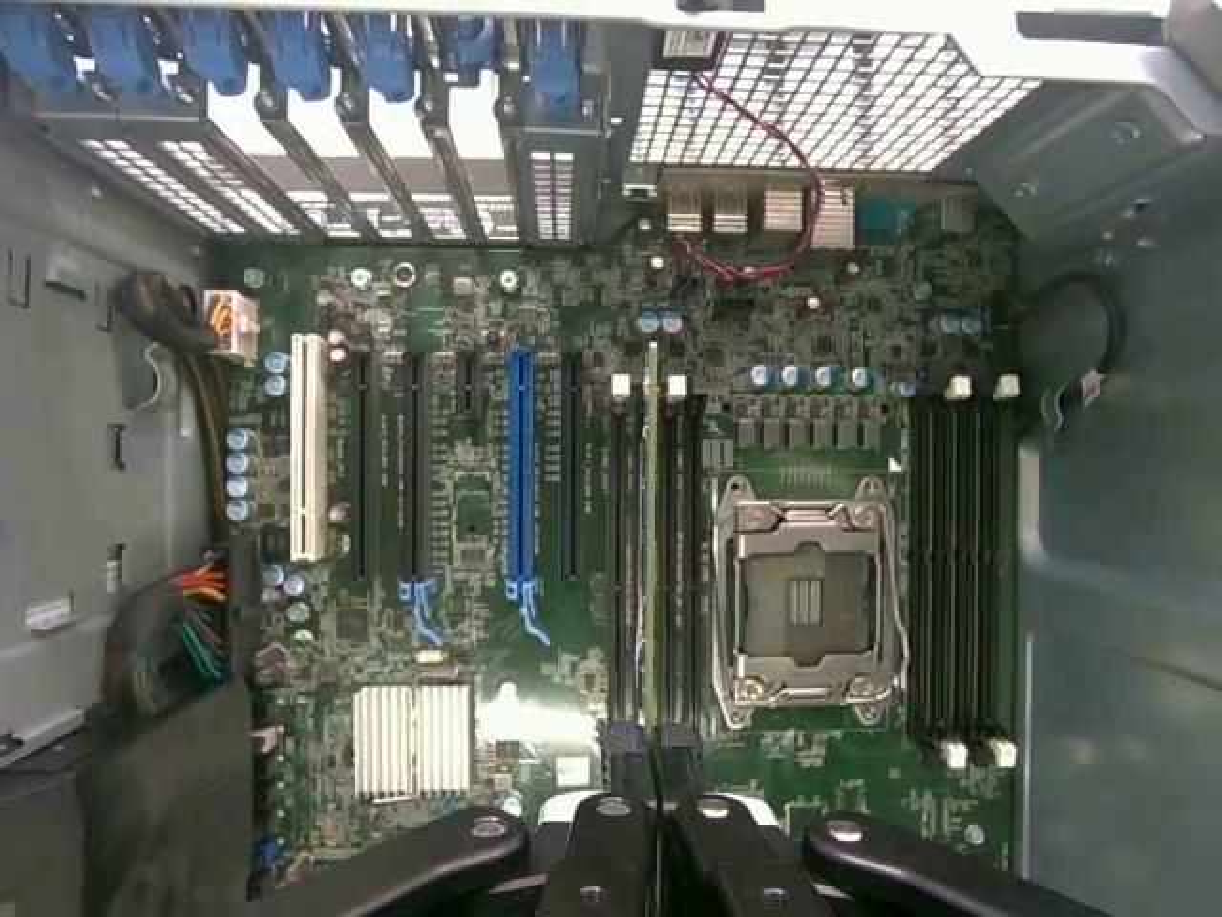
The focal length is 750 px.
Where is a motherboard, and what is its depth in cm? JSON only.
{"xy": [558, 495], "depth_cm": 30.5}
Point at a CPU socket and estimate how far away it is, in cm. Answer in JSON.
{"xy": [808, 621], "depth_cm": 31.0}
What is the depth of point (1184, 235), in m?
0.230
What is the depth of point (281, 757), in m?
0.299
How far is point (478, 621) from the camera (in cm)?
30.4
